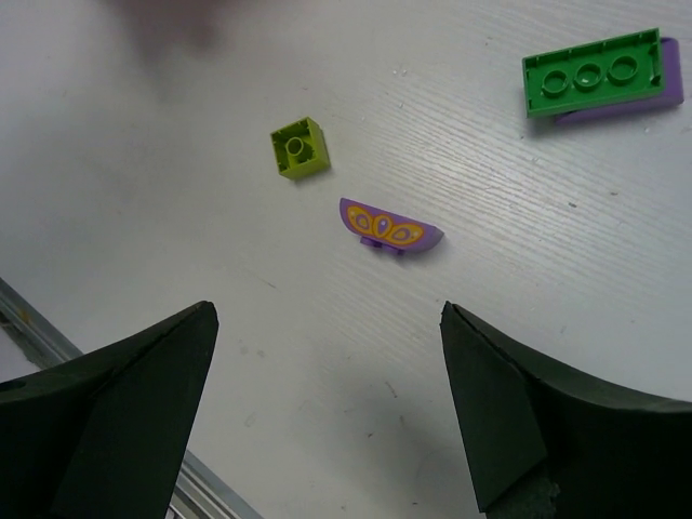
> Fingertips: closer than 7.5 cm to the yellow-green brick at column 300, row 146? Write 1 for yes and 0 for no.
0
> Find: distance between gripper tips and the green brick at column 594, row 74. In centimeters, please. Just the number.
19.7
